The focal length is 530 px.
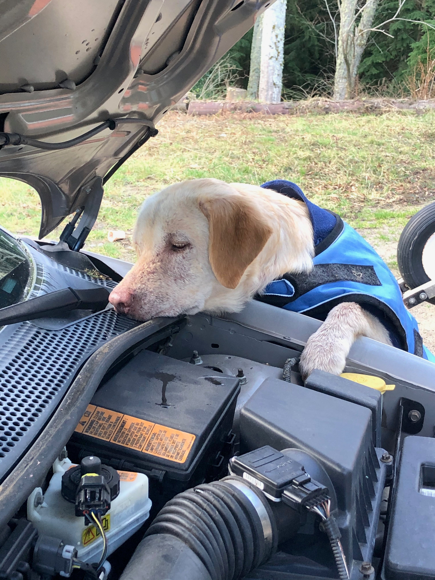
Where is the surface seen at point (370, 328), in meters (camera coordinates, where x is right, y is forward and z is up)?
(0.62, 2.15, -0.16)

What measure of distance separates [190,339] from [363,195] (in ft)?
19.6

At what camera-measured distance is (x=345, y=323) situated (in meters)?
2.01

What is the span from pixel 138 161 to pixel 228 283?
22.0 feet

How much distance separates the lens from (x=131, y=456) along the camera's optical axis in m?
1.15

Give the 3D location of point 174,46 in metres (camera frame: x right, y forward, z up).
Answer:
(-0.14, 1.75, 0.80)

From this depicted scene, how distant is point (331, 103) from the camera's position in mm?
10992

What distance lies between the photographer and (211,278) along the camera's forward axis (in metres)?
2.24

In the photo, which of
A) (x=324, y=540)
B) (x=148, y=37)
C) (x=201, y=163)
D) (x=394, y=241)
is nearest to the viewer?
(x=324, y=540)

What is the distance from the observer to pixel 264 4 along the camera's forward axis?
1.71m

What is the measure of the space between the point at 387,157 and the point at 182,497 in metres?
8.16

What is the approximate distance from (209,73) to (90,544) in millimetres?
12719

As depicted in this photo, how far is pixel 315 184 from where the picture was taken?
7.56m

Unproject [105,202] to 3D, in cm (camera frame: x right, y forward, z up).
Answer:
(-147, 698, 114)

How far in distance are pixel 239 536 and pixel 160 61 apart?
147 cm

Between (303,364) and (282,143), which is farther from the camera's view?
(282,143)

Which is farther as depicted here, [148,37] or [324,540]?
[148,37]

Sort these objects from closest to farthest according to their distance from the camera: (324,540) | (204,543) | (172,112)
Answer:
(204,543) < (324,540) < (172,112)

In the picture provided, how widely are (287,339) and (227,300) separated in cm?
35

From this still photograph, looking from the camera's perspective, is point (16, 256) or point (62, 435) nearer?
point (62, 435)

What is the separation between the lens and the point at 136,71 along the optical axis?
5.33 ft

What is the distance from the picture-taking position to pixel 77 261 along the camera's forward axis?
2.13 meters

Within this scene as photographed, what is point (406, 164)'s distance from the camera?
8.15m
